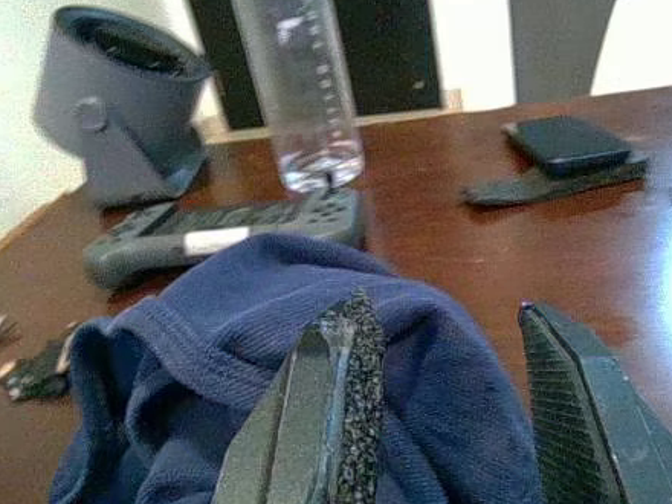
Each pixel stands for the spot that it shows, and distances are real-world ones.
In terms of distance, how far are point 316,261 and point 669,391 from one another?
174mm

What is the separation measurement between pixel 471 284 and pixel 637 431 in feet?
0.988

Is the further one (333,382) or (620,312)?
(620,312)

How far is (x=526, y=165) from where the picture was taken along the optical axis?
0.481 m

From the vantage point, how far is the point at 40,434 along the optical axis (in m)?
0.341

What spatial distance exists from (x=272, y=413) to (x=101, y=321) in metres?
0.177

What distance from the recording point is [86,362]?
9.75 inches

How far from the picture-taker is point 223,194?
0.570 m

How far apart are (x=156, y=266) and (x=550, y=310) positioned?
38.0 centimetres

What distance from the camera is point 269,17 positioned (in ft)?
1.551

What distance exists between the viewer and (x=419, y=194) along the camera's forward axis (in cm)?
48.5

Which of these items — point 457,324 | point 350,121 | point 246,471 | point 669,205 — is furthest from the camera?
point 350,121

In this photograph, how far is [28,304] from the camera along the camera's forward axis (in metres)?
0.471

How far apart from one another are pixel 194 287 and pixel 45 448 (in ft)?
0.684

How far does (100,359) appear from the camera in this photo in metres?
0.250

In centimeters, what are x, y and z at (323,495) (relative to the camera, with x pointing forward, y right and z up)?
(6.7, -0.1, -2.6)

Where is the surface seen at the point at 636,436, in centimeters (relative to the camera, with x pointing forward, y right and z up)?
(7.0, 3.5, -2.2)

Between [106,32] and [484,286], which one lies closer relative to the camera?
[484,286]

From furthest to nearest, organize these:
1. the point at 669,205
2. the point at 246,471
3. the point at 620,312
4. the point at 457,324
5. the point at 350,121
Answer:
the point at 350,121, the point at 669,205, the point at 620,312, the point at 457,324, the point at 246,471

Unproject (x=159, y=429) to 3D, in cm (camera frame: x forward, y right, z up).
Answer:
(17.9, -5.0, -5.0)

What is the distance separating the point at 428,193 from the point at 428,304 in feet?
1.100

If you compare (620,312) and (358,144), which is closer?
(620,312)

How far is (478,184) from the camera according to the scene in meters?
0.476
